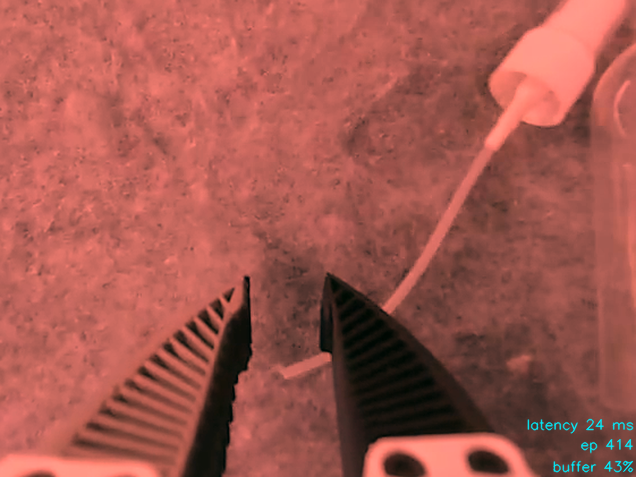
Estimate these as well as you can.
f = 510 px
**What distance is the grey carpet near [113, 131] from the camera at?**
The depth is 6.4in.

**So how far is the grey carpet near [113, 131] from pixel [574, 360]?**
Best guess: 6.0in.

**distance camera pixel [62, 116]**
Somewhere near 6.5in.

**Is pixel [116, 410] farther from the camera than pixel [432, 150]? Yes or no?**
no

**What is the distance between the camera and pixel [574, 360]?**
I'd say 5.5in.

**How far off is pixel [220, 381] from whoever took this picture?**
The camera is 4.0in from pixel [220, 381].

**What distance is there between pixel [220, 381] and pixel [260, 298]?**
approx 2.0in

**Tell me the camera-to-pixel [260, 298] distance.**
Estimated at 5.9in.

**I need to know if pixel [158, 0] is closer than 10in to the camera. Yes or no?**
yes

